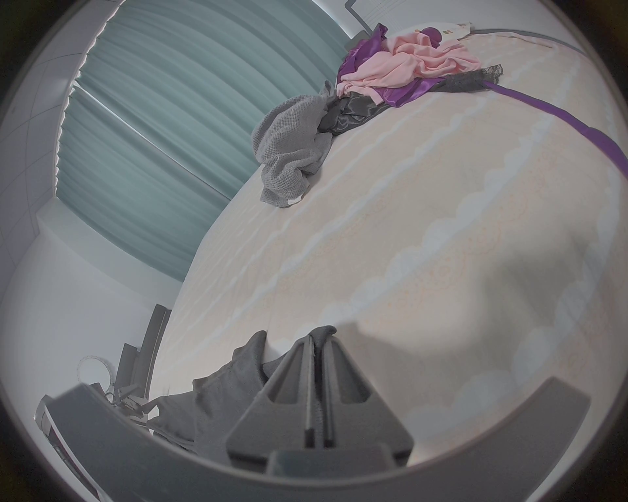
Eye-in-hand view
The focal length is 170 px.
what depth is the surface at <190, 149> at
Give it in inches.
The depth is 43 inches.
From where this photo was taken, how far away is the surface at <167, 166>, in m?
1.15 metres from the camera.
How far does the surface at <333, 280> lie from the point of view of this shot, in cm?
Looks like 13 centimetres.
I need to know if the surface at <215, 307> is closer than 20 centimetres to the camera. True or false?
false
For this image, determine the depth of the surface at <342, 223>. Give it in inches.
6 inches.
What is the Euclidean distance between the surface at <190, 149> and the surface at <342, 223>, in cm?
My estimate is 162 centimetres.
